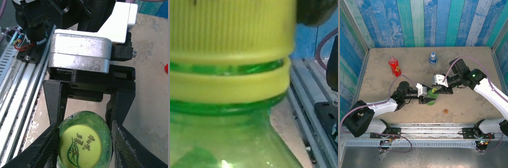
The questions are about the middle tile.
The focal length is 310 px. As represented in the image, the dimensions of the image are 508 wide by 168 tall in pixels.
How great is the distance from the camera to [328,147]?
43.2cm

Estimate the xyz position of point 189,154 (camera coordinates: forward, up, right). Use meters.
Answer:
(0.058, -0.014, -0.013)

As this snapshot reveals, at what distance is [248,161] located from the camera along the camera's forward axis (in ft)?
0.201

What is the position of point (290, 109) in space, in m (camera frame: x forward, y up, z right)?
(0.530, -0.043, 0.058)

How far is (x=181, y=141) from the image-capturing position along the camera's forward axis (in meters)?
0.060

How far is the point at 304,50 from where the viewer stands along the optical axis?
0.718 metres

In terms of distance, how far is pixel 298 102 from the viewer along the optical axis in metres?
0.563

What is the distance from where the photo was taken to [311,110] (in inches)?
20.79

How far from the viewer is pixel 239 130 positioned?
2.44 inches

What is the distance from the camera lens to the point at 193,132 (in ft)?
0.196

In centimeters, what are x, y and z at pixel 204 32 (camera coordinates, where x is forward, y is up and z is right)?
(5.3, 0.9, -0.9)

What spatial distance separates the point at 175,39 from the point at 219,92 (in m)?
0.012

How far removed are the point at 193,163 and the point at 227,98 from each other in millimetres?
14

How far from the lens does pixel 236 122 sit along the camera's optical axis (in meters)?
0.061
